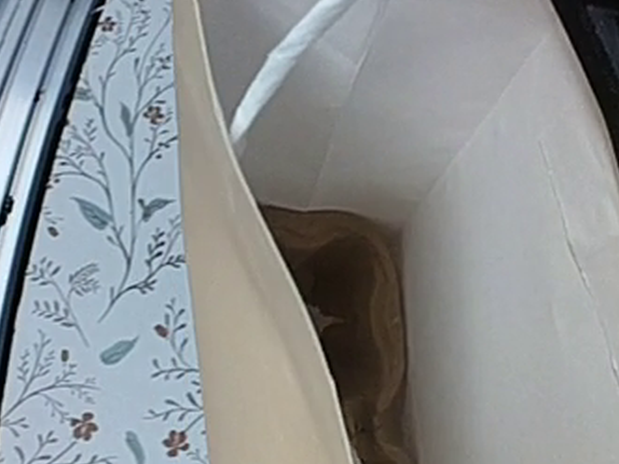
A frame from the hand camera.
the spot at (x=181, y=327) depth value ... 17.2 inches
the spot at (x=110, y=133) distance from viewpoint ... 18.2 inches
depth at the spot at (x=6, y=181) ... 16.8 inches
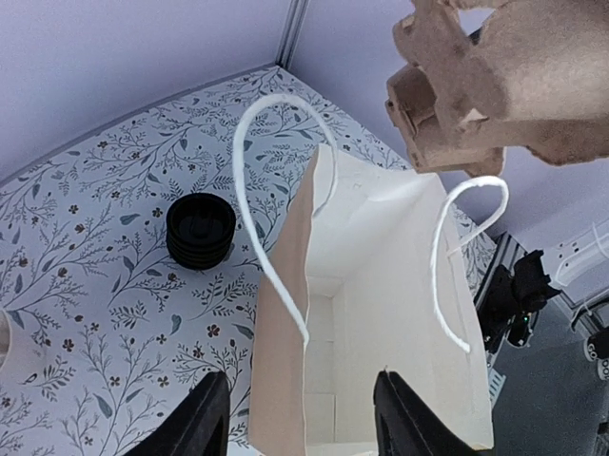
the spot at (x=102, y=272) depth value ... 15.3 inches
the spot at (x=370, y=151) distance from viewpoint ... 26.6 inches
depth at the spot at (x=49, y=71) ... 14.7 inches
